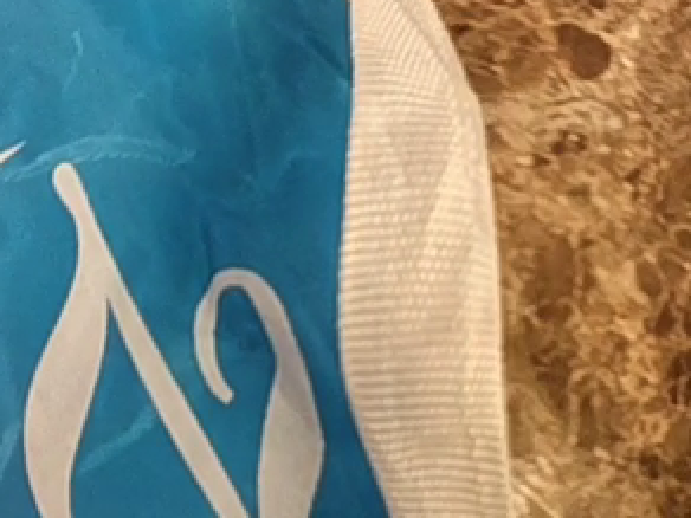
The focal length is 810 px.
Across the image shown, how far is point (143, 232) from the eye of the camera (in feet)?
0.471

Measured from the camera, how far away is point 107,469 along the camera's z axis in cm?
13.2

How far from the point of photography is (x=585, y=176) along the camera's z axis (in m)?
0.181

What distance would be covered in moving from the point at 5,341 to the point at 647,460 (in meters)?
0.135

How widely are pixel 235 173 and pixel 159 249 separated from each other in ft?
0.066

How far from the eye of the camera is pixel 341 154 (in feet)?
0.503

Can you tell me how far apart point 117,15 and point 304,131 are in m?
0.044

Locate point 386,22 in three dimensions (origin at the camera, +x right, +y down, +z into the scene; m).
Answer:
(0.007, -0.044, 0.147)

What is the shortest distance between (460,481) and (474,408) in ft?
0.039

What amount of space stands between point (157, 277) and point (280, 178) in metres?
0.029

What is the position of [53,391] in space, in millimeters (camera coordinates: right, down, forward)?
(-50, 22, 132)

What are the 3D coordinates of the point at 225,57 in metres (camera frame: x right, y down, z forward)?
(-0.024, -0.039, 0.154)

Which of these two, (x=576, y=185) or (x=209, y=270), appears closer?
(x=209, y=270)

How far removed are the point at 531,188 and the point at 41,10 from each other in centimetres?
11.0

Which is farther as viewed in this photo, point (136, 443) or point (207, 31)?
point (207, 31)

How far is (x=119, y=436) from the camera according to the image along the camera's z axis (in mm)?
134

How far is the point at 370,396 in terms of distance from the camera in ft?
0.415

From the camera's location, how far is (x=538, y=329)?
0.549ft

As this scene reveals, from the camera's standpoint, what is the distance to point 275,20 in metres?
0.157

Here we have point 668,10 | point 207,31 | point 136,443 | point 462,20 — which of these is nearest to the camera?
point 136,443

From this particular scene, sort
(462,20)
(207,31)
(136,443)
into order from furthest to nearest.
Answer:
(462,20)
(207,31)
(136,443)

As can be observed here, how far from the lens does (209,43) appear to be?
0.505 ft
